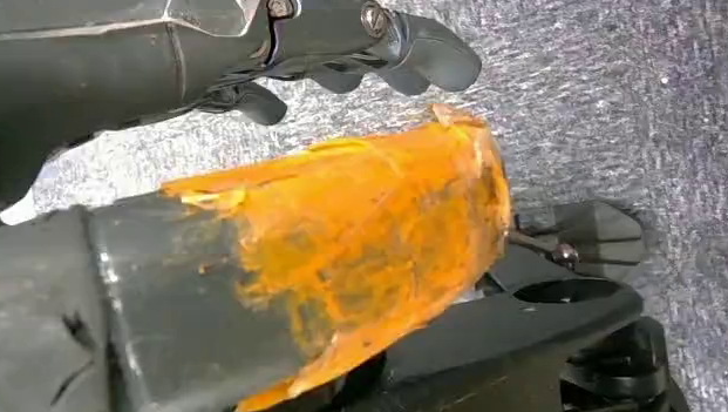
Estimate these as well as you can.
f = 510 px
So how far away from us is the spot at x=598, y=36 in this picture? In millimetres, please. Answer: Around 506 millimetres
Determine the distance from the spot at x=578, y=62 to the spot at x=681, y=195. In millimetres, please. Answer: Around 160 millimetres
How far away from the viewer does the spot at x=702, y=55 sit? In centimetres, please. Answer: Around 46.6 centimetres
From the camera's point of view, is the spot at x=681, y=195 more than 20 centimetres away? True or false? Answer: True
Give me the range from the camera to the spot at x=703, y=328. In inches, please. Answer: Around 19.3 inches
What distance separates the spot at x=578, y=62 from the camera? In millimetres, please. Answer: Around 519 millimetres
